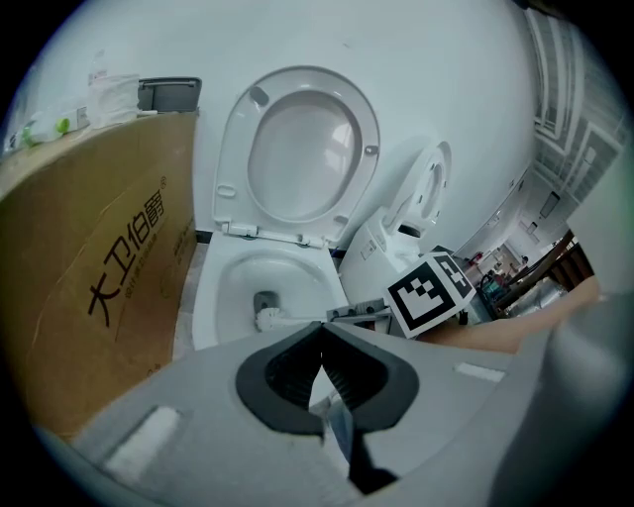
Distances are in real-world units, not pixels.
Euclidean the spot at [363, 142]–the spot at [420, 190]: 45 cm
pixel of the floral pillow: No floral pillow in view
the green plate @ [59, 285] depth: Not in view
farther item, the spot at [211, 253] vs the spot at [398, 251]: The spot at [398, 251]
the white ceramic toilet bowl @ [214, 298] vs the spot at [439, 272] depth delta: 13 cm
